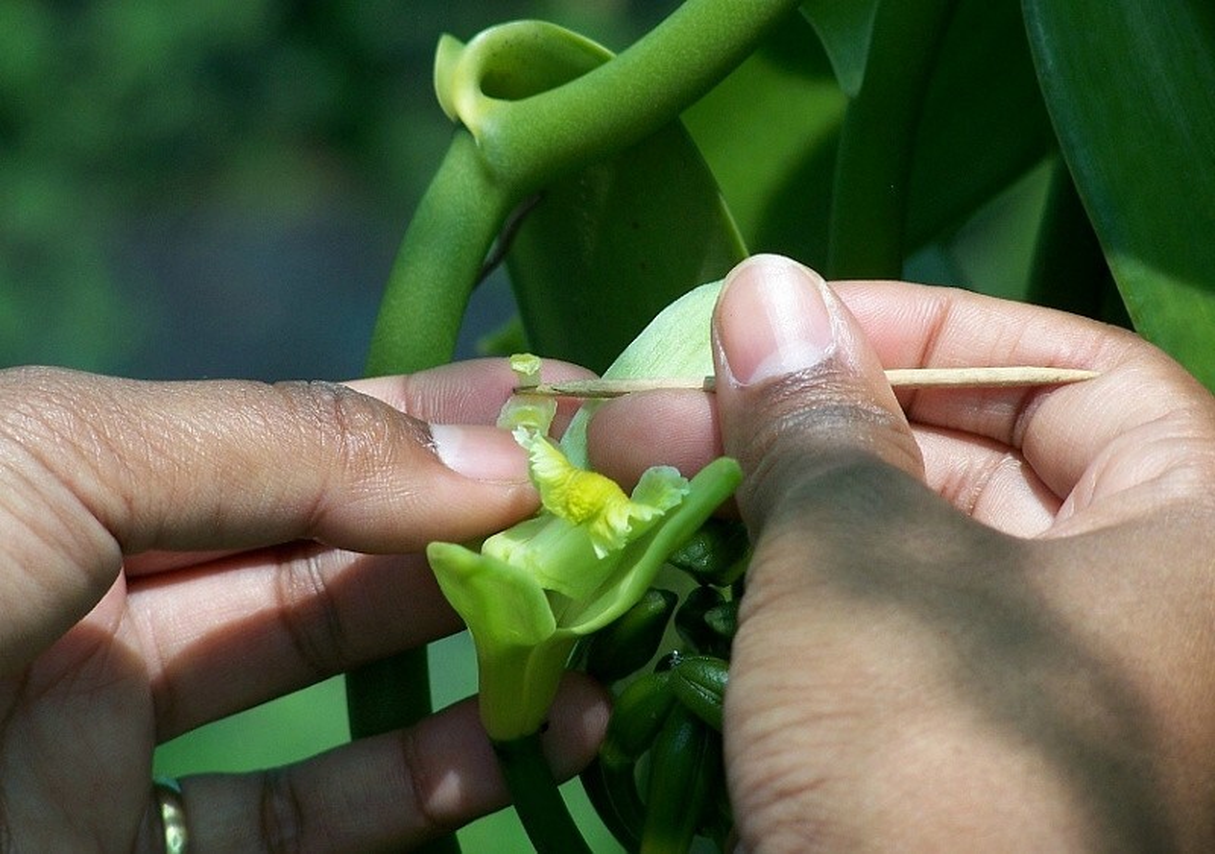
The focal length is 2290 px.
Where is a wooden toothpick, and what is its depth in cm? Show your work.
Location: (890, 376)
Endpoints: (517, 389), (1095, 376)
Size in pixels = sqrt((1095 - 517)^2 + (389 - 376)^2) = 578 px
Real size: about 6.6 cm
Depth = focal length * real size / size in pixels = 2290 * 6.6 / 578 = 26.1 cm
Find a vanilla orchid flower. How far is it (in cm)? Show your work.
Location: (564, 567)
Endpoints: (482, 719), (722, 458)
Size in pixels = sqrt((722 - 482)^2 + (719 - 458)^2) = 355 px
Real size: about 3.8 cm
Depth = focal length * real size / size in pixels = 2290 * 3.8 / 355 = 24.5 cm
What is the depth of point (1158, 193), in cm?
25.5
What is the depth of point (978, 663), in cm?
20.9
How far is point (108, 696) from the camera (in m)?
0.28
